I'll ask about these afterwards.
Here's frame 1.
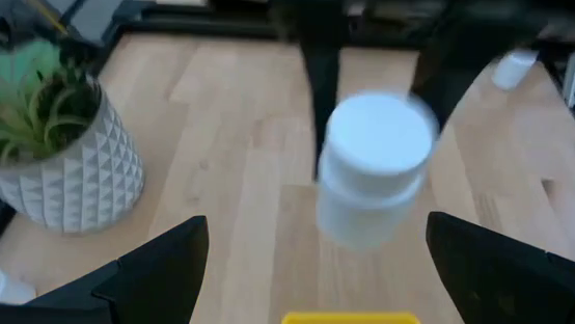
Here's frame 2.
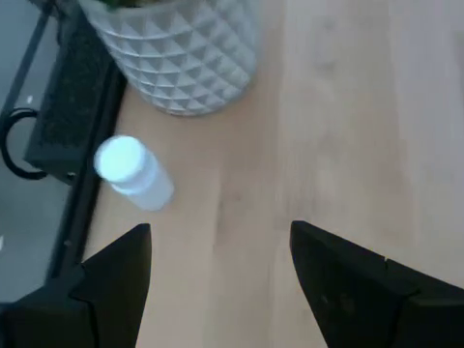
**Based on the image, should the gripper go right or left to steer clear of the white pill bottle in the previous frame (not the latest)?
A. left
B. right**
A.

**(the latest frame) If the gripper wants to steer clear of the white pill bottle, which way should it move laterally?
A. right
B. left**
A.

